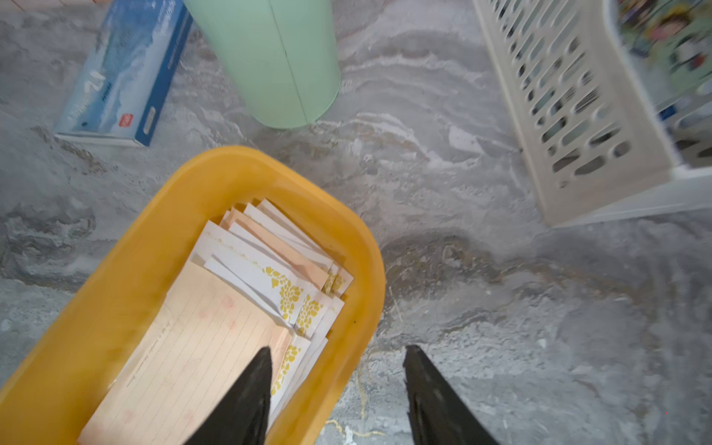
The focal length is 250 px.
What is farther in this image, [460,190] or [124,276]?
[460,190]

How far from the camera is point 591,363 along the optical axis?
0.176 metres

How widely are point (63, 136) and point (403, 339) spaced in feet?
1.296

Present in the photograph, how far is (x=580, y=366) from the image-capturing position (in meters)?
0.176

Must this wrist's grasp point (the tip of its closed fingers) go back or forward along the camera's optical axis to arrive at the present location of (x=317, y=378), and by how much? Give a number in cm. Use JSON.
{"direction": "forward", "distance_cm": 8.1}

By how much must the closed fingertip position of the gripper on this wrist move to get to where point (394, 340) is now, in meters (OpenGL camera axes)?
(0.039, -0.036, -0.094)

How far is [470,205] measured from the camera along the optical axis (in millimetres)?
214

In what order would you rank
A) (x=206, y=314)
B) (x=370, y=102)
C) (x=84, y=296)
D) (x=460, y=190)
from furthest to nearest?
(x=370, y=102)
(x=460, y=190)
(x=206, y=314)
(x=84, y=296)

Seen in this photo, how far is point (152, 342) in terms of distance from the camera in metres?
0.196

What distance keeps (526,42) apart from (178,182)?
29.8 centimetres

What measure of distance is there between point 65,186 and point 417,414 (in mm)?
385

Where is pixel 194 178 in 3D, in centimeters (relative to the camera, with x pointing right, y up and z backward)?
(-10.4, 2.7, -17.6)

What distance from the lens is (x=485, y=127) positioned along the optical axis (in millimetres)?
233

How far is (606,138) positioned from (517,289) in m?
0.109

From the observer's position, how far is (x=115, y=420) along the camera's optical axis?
0.183m

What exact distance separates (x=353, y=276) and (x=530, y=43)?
229 millimetres

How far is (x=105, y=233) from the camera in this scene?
9.71 inches

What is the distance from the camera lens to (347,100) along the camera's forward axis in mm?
259

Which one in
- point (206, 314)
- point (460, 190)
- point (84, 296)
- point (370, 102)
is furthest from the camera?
point (370, 102)

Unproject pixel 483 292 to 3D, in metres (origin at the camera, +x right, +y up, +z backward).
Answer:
(0.111, -0.053, -0.194)

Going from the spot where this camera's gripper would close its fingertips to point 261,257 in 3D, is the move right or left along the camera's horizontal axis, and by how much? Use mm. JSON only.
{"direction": "left", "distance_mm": 65}

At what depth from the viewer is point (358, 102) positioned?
0.256 meters

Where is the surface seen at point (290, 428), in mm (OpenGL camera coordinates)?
(-34, -129, -164)

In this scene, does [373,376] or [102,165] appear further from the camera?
[102,165]

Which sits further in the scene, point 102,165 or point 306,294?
point 102,165

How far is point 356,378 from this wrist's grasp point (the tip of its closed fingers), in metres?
0.105

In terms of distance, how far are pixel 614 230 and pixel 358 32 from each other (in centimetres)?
29.9
